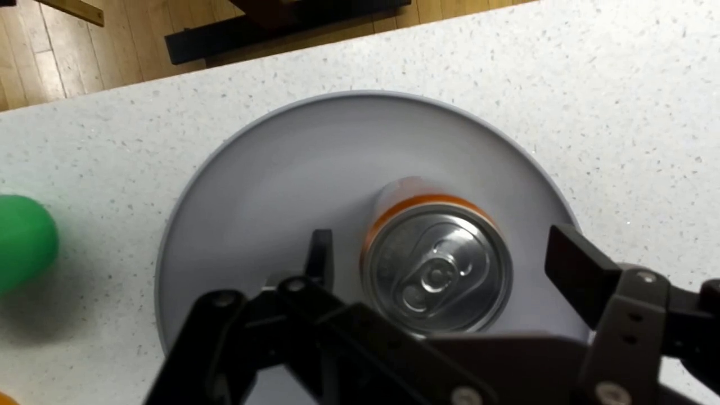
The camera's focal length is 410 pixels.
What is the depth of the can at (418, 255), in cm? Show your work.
Actual span ≈ 5.5 cm
Edge pixels: (365, 240), (511, 282)
Span in pixels = sqrt((511 - 365)^2 + (282 - 240)^2) = 152 px
Distance = focal length * actual span / span in pixels = 410 * 5.5 / 152 = 14.8 cm
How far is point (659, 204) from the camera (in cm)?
24.2
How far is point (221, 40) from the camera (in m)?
1.03
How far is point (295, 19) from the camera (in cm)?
94.2
